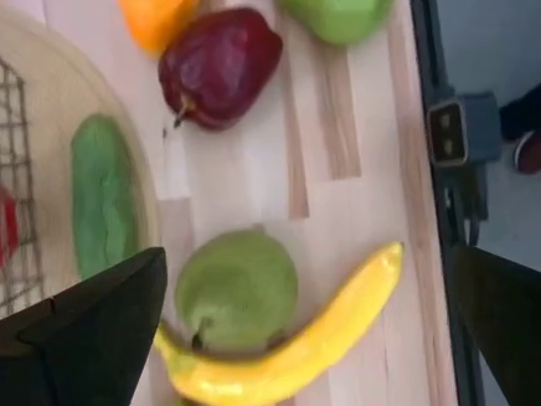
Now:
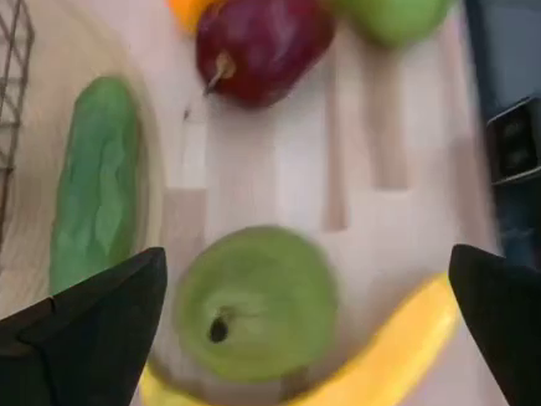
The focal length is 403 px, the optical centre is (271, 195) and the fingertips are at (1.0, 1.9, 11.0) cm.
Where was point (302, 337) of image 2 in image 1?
[265, 323]
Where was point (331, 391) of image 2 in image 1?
[296, 349]
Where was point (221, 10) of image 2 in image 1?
[177, 55]
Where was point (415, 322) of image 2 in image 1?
[363, 290]
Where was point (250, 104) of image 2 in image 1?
[215, 129]
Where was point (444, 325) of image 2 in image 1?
[383, 292]
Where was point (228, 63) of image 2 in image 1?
[190, 99]
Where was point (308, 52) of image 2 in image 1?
[260, 75]
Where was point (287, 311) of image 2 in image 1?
[252, 307]
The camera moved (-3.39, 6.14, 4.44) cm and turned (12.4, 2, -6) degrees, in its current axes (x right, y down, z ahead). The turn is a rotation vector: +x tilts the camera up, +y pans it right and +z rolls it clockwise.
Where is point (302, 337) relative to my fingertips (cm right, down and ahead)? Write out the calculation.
In image 1: (265, 323)
Lens distortion: small
Without the rotation = (265, 323) rotated by (-12.4, -2, 6) degrees = (230, 426)
Disparity in y = 426 - 337 = 89 px
Pixels from centre = 426 - 195 = 231 px
Depth = (focal length * move down - pixels from centre * move ahead) / disparity = (403 * 6.14 - 231 * 4.44) / 89 = (2474.42 - 1025.64) / 89 = 1448.78 / 89 = 16.3 cm
Right of the camera = (x - centre x) * depth / focal length = (302 - 271) * 16.3 / 403 = 1.3 cm
Down from the camera = (y - centre y) * depth / focal length = (337 - 195) * 16.3 / 403 = 5.7 cm
Offset = (right, down, depth) - fingertips = (1.3, 5.7, 16.3) - (1.0, 1.9, 11.0) = (0.3, 3.8, 5.3) cm
Between the fingers? no
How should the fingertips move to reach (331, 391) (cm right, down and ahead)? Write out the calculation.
In image 1: (296, 349)
Lens distortion: small
Without the rotation = (296, 349) rotated by (-12.4, -2, 6) degrees = (261, 461)
Disparity in x = 261 - 331 = -70 px
Pixels from centre = 261 - 271 = -10 px
Depth = (focal length * move right - pixels from centre * move ahead) / disparity = (403 * (-3.39) - (-10) * 4.44) / (-70) = (-1366.17 - (-44.4)) / (-70) = -1321.77 / (-70) = 18.9 cm
Right of the camera = (x - centre x) * depth / focal length = (331 - 271) * 18.9 / 403 = 2.8 cm
Down from the camera = (y - centre y) * depth / focal length = (391 - 195) * 18.9 / 403 = 9.2 cm
Offset = (right, down, depth) - fingertips = (2.8, 9.2, 18.9) - (1.0, 1.9, 11.0) = (1.8, 7.3, 7.9) cm
Between the fingers? no
